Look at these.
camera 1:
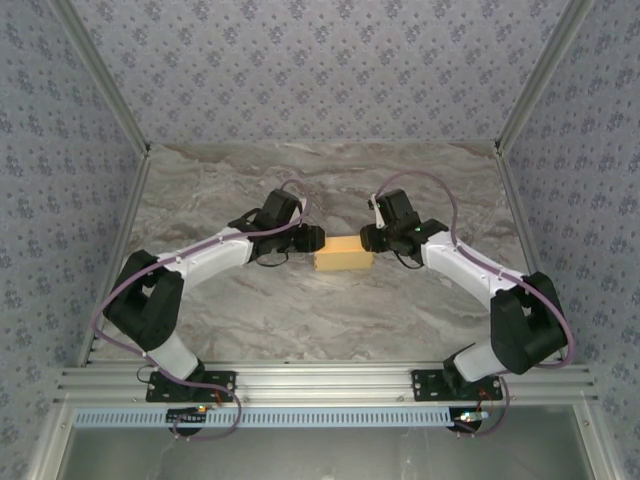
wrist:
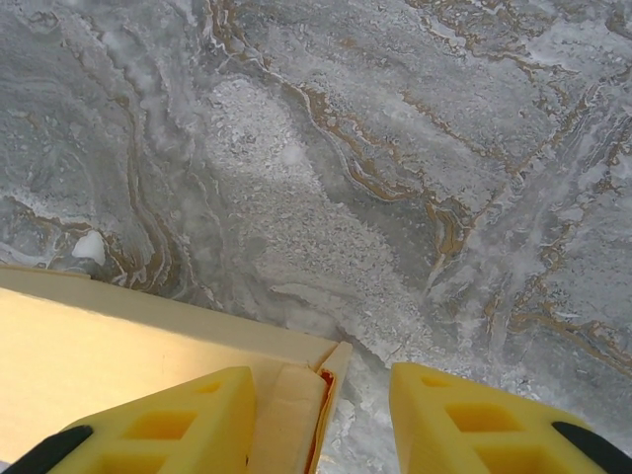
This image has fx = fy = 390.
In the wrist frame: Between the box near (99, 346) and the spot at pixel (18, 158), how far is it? 19.6 centimeters
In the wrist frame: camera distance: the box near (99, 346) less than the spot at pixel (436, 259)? Yes
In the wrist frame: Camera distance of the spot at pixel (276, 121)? 22.0 centimeters
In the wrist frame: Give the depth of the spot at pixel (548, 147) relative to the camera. 19.9 centimeters
